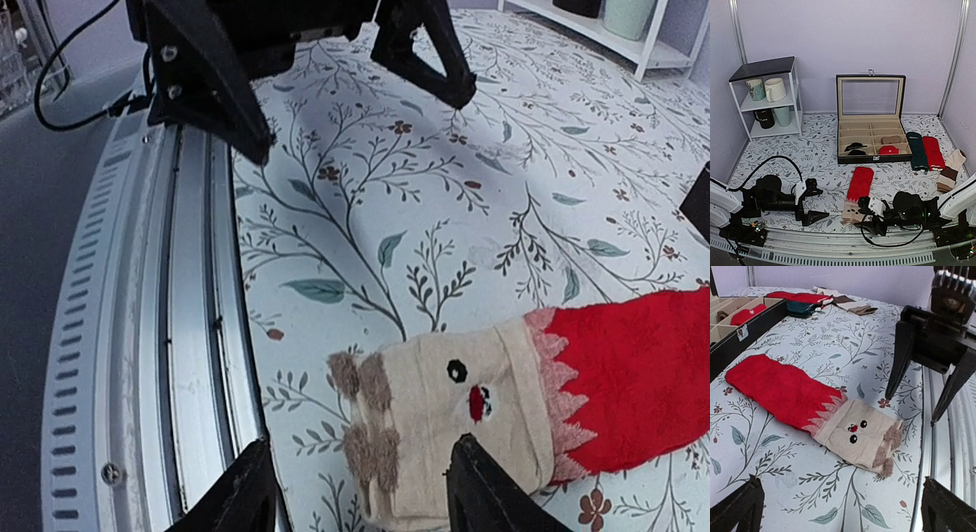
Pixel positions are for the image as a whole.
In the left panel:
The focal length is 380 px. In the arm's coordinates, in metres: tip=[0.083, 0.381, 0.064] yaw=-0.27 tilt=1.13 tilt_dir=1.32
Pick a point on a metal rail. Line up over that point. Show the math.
Metal rail: at (144, 333)
Where the gripper would land: (367, 475)
Gap right in the image ≈ -0.116 m
Gap up in the image ≈ 0.067 m
Image right, in the arm's axes = (cos(yaw), sin(yaw)) = (cos(-0.27), sin(-0.27)) = (0.964, -0.267)
Image up, in the arm's axes = (-sin(yaw), cos(yaw)) = (0.267, 0.964)
Move = gap right × image right + gap up × image up = -0.116 × (0.964, -0.267) + 0.067 × (0.267, 0.964) = (-0.094, 0.096) m
Target = tip + move = (0.083, 0.381) + (-0.094, 0.096) = (-0.011, 0.477) m
Distance to move = √((-0.094)² + 0.096²) = 0.134 m
Already lined up (within 0.02 m)? 0.134 ≥ 0.02, so no
